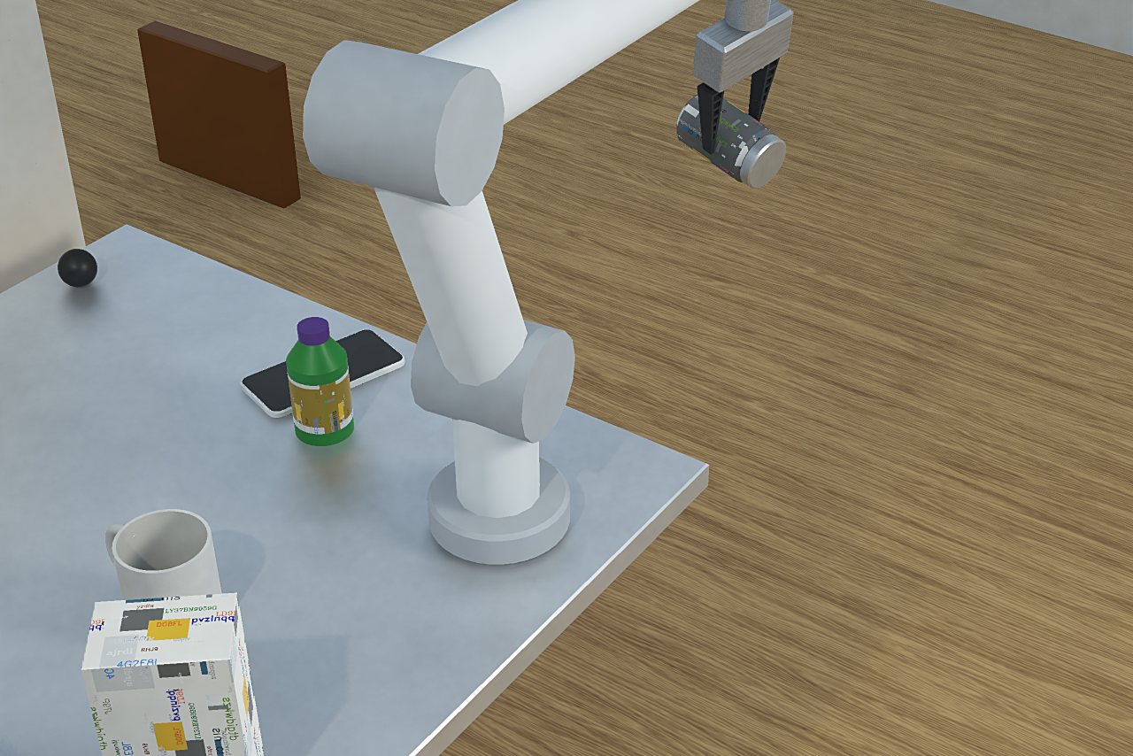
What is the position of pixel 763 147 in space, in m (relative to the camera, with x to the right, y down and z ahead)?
(0.212, -0.248, 1.768)

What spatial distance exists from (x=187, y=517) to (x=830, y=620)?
5.016 ft

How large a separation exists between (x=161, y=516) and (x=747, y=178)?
74.8 centimetres

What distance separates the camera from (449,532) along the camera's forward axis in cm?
145.1

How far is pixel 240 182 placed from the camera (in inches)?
151.39

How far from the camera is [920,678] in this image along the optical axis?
8.444 feet

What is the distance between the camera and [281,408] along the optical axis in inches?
64.41

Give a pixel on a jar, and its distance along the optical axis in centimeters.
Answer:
[735,143], 177.9 centimeters

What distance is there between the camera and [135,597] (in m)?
1.337

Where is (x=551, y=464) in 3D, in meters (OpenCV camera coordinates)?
(-0.014, 0.080, 1.518)

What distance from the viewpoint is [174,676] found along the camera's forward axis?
1.133 m

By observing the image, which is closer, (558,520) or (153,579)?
(153,579)

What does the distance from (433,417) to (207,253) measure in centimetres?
213.5

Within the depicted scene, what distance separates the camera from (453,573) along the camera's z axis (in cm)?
144.9

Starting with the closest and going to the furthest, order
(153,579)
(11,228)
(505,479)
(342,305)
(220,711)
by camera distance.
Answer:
1. (220,711)
2. (153,579)
3. (505,479)
4. (11,228)
5. (342,305)

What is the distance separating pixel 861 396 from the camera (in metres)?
3.187

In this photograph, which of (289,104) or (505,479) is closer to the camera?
(505,479)

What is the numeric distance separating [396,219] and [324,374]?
38.4 centimetres
